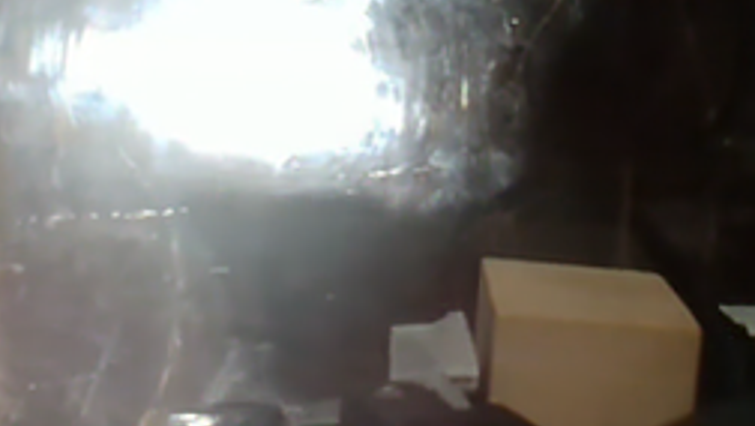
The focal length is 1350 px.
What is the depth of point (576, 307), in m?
0.20
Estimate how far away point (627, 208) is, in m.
0.22
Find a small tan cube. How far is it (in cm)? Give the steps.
Position in the image: (585, 328)
Edge pixels: (480, 352), (695, 371)
Apparent size = √((695 − 480)² + (371 − 352)²) = 216 px
Physical size ≈ 3.0 cm
Distance = focal length × physical size / apparent size = 1350 × 3.0 / 216 = 18.8 cm
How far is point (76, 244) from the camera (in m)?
0.23
